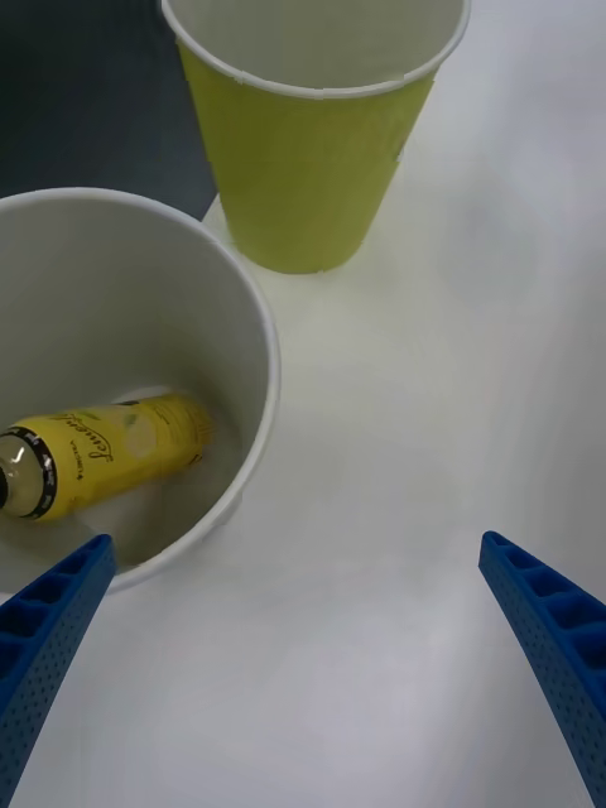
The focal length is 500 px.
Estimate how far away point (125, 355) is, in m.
0.412
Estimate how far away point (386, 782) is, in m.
0.376
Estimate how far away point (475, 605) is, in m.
0.421
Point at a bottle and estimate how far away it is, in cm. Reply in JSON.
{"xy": [43, 467], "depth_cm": 27.6}
